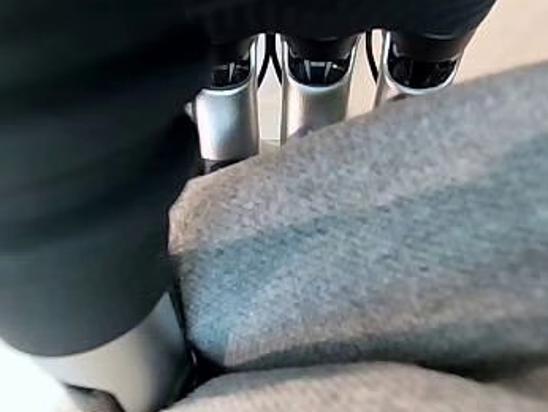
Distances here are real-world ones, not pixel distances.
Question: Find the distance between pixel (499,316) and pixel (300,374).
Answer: approximately 1.3 inches

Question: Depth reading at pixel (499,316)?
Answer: approximately 2.9 inches

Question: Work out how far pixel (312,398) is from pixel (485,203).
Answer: approximately 1.6 inches

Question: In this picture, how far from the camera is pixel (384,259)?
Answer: approximately 3.0 inches

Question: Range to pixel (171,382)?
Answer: approximately 3.3 inches

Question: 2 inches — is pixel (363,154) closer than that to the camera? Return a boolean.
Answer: false

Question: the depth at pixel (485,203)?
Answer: approximately 2.8 inches

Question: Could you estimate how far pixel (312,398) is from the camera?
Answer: approximately 2.9 inches

